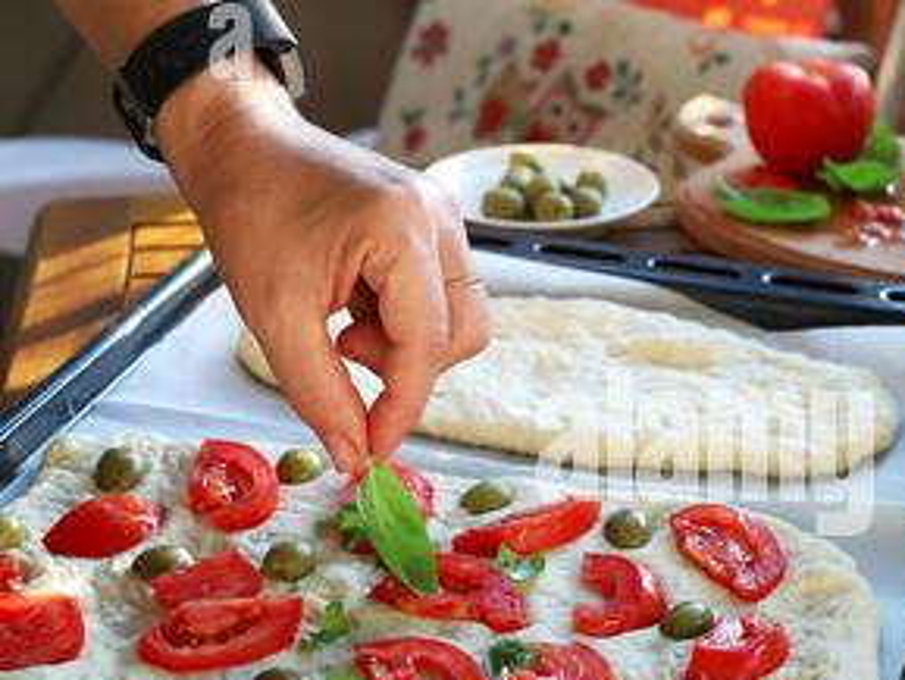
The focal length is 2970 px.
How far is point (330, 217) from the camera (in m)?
1.03
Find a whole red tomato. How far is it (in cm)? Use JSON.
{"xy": [809, 114], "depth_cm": 149.9}
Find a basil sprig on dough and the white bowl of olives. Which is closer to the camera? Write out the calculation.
Basil sprig on dough: pixel (396, 528), depth: about 111.4 cm
White bowl of olives: pixel (546, 186), depth: about 146.2 cm
Compare the depths: 111.4 < 146.2
Answer: basil sprig on dough
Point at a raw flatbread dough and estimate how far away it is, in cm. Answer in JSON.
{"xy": [646, 393], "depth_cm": 128.0}
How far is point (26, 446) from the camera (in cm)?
120.9
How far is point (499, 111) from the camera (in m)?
1.95
